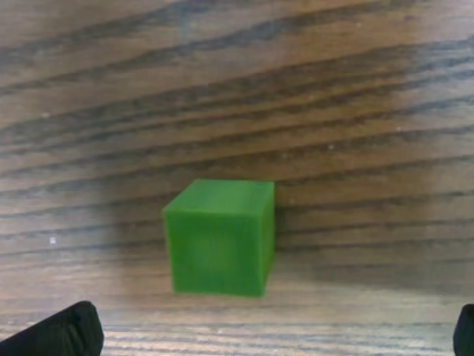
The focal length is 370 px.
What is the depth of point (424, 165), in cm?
10.9
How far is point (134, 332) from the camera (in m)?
0.15
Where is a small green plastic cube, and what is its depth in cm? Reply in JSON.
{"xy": [217, 238], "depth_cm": 9.7}
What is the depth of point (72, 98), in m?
0.11
